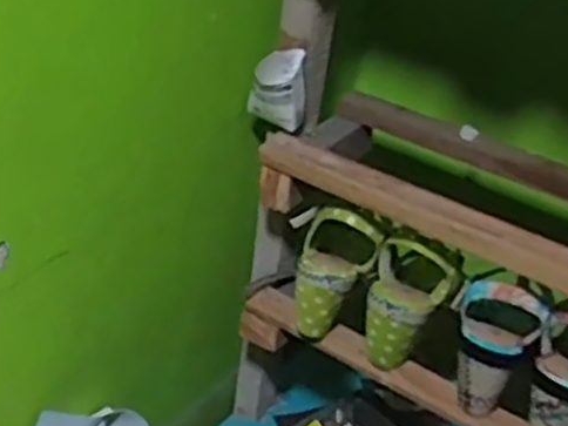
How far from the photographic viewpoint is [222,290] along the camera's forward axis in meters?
1.06

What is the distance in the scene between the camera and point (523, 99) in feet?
3.85

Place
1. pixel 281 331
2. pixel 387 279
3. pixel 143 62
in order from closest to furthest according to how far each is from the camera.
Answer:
pixel 143 62
pixel 387 279
pixel 281 331

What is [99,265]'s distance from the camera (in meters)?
0.85

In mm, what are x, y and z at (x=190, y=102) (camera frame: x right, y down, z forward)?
(-100, -118, 886)

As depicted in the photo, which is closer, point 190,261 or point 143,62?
point 143,62

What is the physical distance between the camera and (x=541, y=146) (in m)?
1.24

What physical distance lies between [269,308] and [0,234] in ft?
1.17

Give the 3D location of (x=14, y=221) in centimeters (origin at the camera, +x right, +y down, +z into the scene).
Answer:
(-23.6, 0.7, 72.0)

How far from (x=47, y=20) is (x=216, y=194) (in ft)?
1.20

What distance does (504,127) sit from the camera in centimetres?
123.9

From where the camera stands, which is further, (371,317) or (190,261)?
(190,261)

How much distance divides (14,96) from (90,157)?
13.7 cm

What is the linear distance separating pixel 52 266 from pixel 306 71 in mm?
334

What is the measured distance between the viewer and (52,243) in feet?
2.52

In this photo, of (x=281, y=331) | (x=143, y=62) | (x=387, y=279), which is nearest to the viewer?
(x=143, y=62)

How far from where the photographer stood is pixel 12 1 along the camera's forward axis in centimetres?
61.0

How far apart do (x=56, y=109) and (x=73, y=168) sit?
0.07 m

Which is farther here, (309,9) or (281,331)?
(281,331)

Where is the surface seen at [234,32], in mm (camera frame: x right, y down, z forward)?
(-52, -189, 865)

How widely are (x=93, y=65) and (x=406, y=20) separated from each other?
57.2 cm

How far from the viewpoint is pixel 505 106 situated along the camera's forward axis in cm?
121.1

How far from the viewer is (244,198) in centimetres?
100.5
